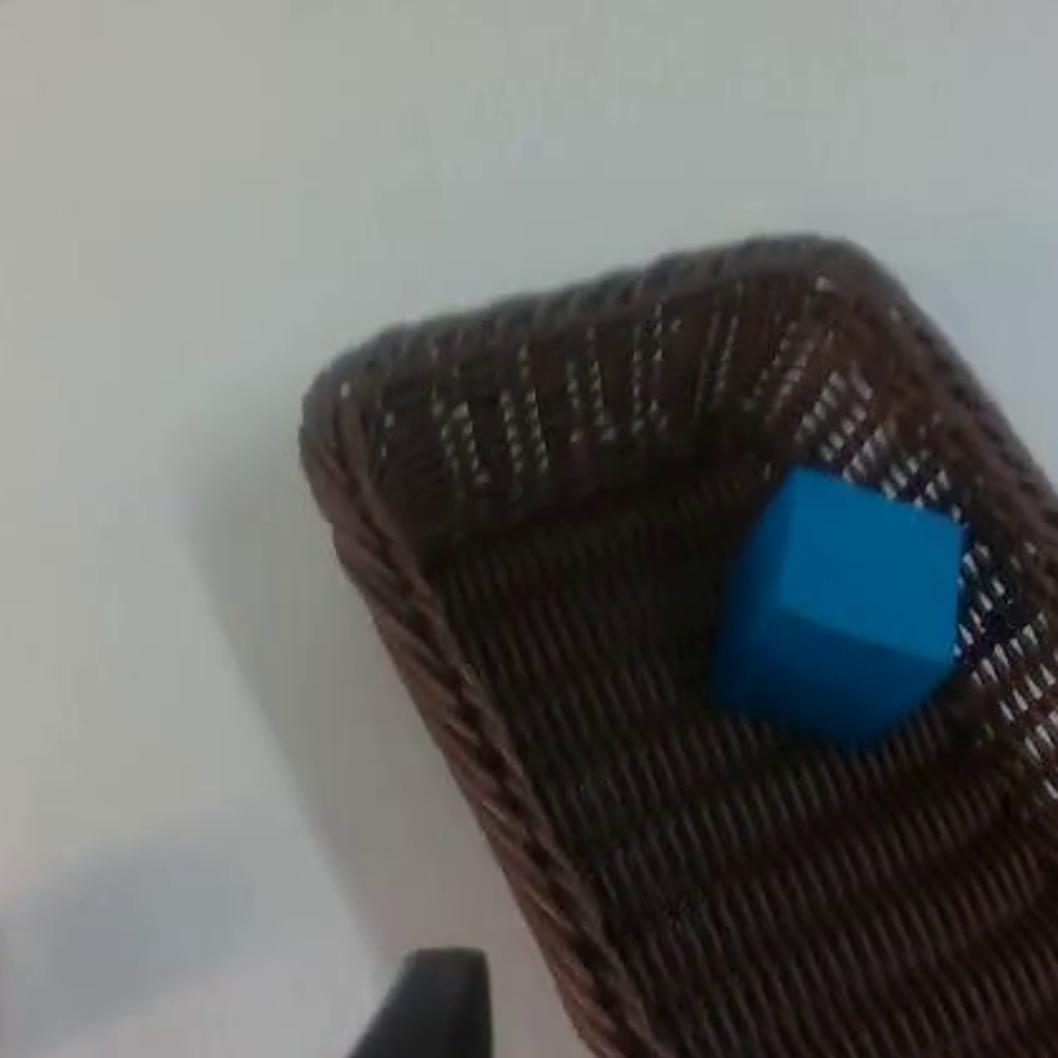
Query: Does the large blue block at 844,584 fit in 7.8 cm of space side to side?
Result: Yes.
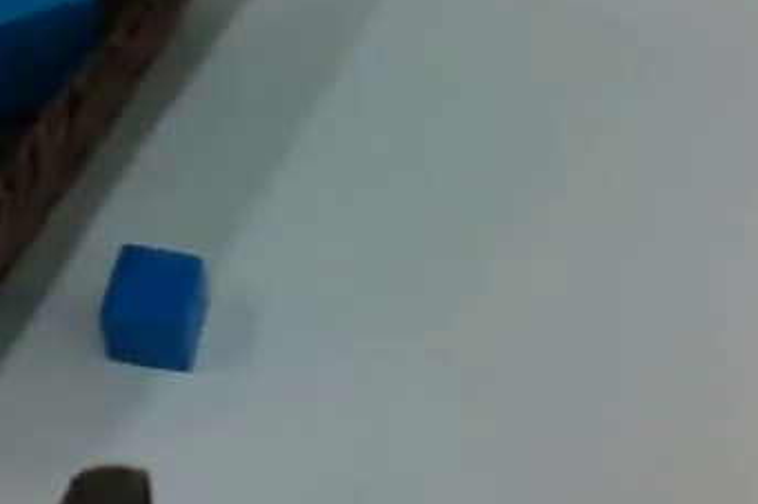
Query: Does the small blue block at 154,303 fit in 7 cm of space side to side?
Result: Yes.
